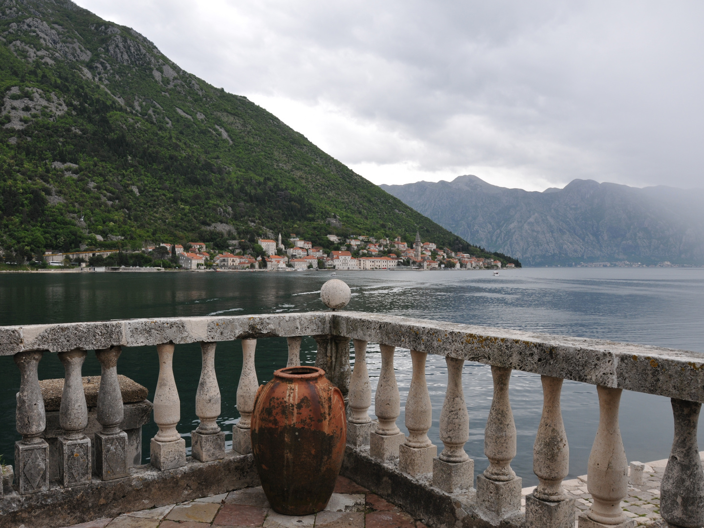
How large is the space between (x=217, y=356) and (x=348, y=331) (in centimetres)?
2183

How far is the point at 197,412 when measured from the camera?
3.68m

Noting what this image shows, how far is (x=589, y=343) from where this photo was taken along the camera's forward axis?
96.4 inches

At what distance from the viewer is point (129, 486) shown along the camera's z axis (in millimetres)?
3340

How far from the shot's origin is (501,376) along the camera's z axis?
8.99ft

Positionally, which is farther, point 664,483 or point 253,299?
point 253,299

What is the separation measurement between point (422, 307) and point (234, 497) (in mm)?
49281

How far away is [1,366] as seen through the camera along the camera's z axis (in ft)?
71.7

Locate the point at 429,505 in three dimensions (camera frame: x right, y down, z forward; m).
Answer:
(0.53, 1.64, 3.24)

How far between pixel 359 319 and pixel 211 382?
1277 mm

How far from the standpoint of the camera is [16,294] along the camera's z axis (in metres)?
54.4

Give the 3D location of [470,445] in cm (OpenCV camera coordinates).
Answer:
(328, 507, 1335)

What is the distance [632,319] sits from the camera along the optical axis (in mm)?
44173

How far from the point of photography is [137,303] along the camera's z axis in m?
47.9

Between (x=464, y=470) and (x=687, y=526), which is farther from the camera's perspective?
(x=464, y=470)

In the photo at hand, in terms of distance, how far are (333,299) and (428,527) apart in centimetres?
189

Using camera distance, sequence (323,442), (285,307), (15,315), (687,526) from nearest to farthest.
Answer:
1. (687,526)
2. (323,442)
3. (15,315)
4. (285,307)

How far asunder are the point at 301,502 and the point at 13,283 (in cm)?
8449

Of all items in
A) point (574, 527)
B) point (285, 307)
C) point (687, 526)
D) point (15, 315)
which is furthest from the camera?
point (285, 307)

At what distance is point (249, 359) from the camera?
3877mm

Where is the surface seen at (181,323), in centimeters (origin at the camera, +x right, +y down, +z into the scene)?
(-126, 44, 346)

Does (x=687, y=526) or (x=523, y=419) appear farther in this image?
(x=523, y=419)

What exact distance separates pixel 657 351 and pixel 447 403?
127 cm
